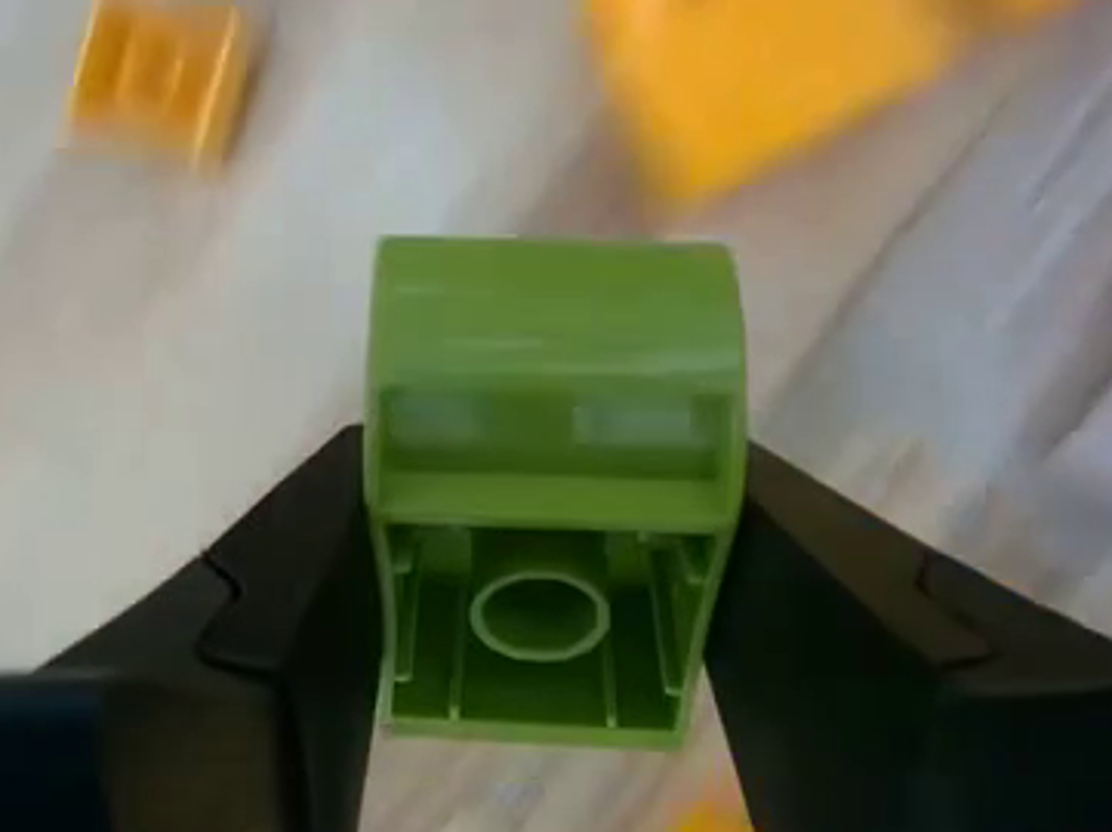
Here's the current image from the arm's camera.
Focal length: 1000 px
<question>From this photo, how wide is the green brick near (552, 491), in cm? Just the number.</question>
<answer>3.1</answer>
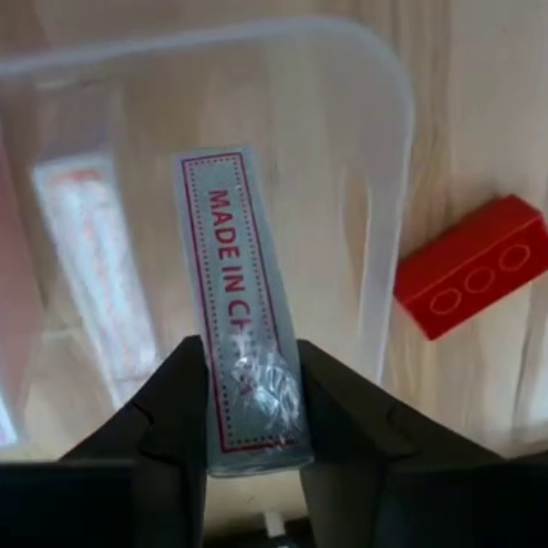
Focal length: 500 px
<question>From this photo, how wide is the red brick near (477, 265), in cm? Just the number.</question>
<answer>3.7</answer>
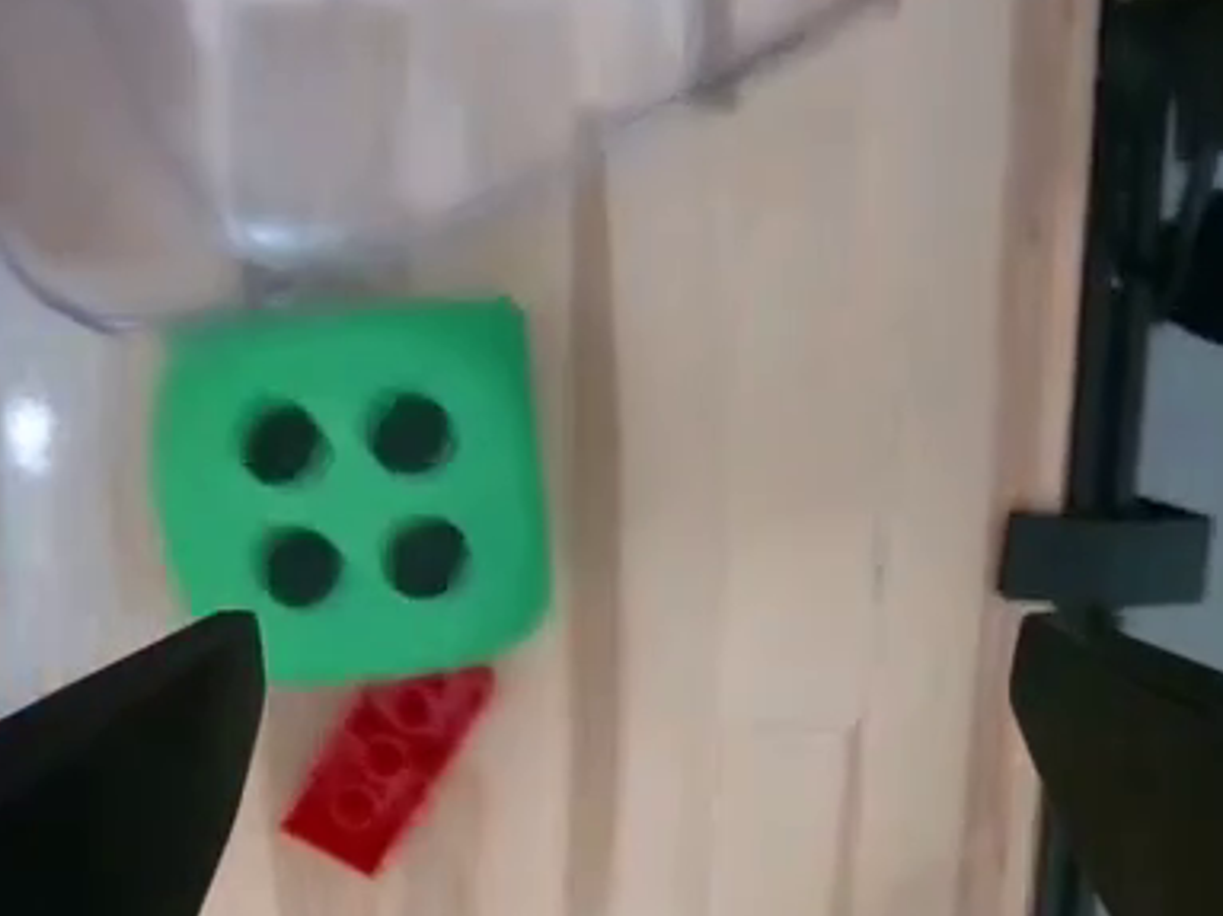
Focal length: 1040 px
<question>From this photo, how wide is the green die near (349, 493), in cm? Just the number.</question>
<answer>8.0</answer>
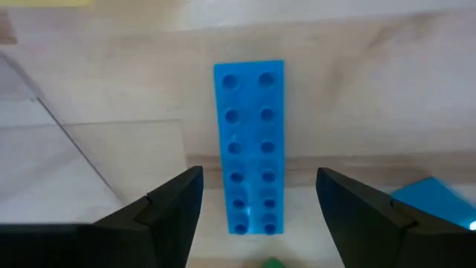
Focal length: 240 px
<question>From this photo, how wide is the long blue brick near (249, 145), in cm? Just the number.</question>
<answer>3.2</answer>
